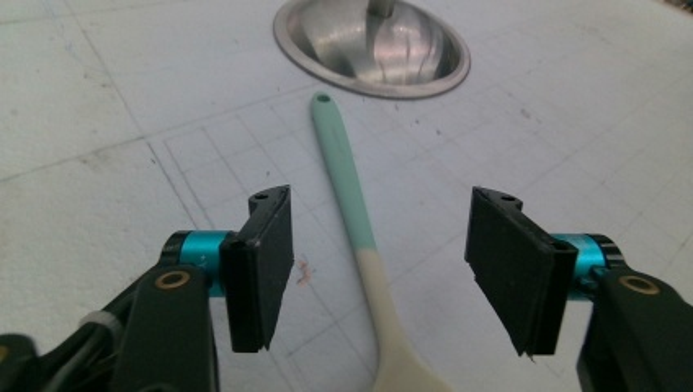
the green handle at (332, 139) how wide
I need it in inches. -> 0.5 in
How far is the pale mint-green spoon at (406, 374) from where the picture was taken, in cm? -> 12.7 cm
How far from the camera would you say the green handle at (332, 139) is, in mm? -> 191 mm
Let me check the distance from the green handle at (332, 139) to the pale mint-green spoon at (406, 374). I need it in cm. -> 11.8 cm
